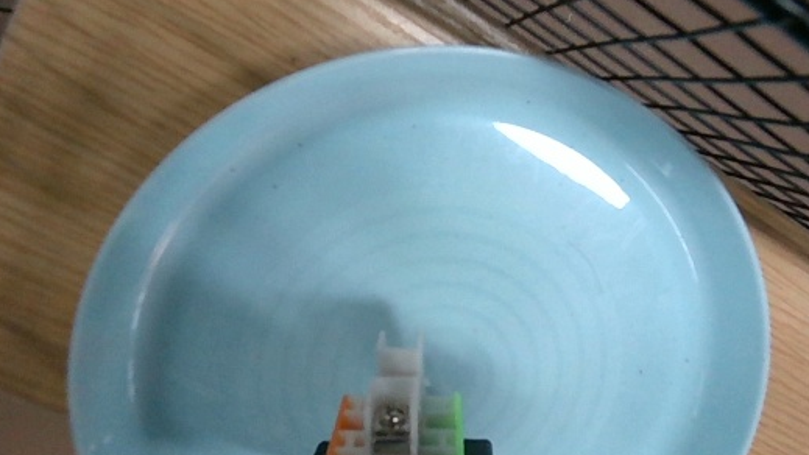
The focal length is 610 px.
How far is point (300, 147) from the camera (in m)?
0.151
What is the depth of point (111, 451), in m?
0.155
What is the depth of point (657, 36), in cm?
12.2
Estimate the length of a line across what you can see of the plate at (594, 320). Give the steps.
True size: about 17.7 cm
Edges: (82, 292), (766, 301)
Size in the image = sqrt((766 - 82)^2 + (301 - 292)^2) = 684 px
